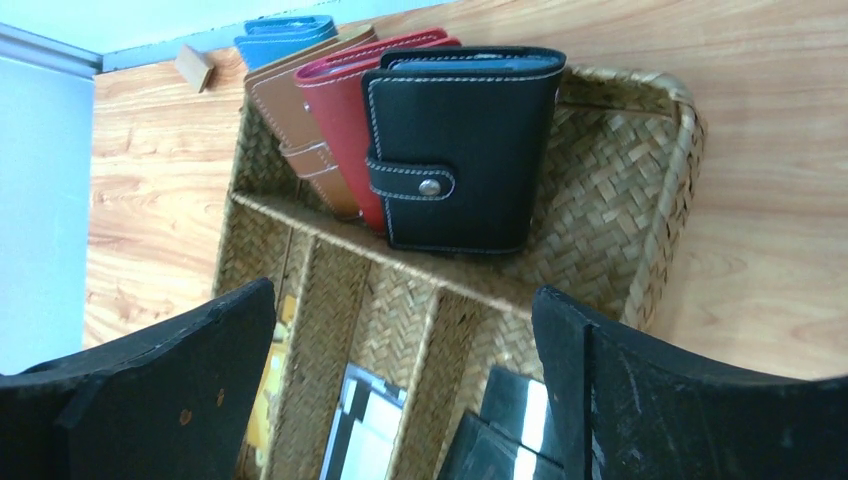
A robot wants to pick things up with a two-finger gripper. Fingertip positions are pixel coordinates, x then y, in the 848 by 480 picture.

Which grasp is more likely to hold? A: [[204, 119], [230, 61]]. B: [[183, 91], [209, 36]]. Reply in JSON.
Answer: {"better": "B", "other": "misses"}

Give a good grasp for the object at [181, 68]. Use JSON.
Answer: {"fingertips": [[190, 91], [210, 46]]}

